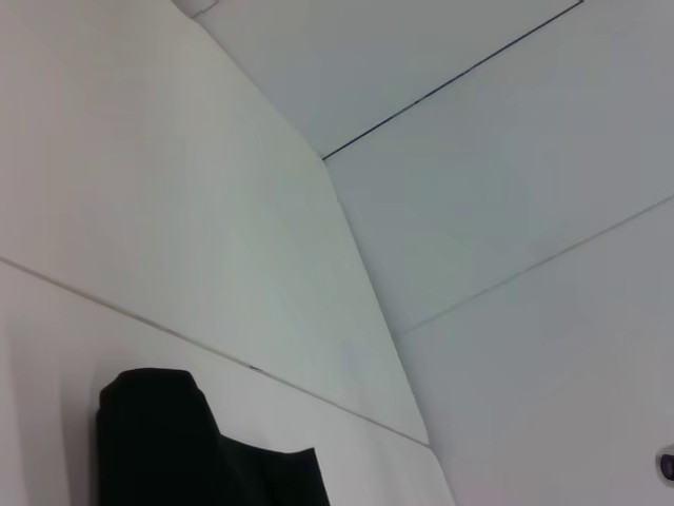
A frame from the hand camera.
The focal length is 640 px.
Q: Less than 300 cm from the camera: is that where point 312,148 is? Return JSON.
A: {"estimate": true}
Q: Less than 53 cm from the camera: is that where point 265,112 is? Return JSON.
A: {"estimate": false}
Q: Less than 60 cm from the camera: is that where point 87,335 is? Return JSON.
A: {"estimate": true}
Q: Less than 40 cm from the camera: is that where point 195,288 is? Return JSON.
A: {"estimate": false}
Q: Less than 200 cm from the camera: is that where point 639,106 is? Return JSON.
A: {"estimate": true}
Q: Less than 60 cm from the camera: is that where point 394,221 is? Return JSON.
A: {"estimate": false}
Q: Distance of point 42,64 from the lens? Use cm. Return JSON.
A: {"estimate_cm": 49.2}
